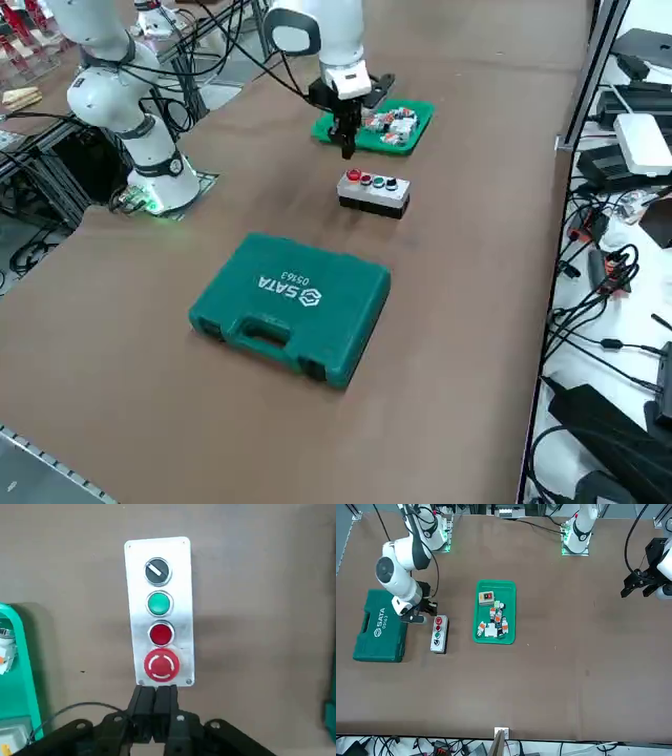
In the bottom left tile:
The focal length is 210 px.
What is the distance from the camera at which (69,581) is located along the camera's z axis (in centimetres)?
29.8

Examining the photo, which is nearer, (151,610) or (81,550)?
(151,610)

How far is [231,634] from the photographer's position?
296 millimetres

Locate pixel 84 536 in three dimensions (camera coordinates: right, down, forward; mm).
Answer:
(-116, -129, 284)

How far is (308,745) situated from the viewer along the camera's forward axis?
323mm

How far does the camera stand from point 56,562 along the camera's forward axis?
0.29 metres

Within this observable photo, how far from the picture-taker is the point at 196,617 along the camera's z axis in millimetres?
295

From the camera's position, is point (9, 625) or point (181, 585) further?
point (9, 625)

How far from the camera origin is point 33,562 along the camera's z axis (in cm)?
29.6

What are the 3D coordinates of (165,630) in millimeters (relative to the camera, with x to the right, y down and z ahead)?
(-3, 0, 220)

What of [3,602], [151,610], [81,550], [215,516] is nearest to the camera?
[151,610]

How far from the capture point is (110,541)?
283 mm

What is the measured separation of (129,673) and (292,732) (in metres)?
0.28

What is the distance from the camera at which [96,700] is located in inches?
13.15

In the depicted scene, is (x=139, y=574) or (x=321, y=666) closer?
(x=139, y=574)

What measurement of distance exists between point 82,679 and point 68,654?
0.150 ft

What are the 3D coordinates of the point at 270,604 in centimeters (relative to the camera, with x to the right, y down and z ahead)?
(14.4, -3.5, 28.4)

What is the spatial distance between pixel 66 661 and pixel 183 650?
0.663 feet

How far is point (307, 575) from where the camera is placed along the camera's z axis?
27.3cm

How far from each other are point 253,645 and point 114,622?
207 mm

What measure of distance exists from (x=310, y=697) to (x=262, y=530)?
25.4 centimetres

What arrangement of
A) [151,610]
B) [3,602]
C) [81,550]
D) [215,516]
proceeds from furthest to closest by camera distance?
[3,602]
[81,550]
[215,516]
[151,610]

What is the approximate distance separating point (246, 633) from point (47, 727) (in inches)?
14.32
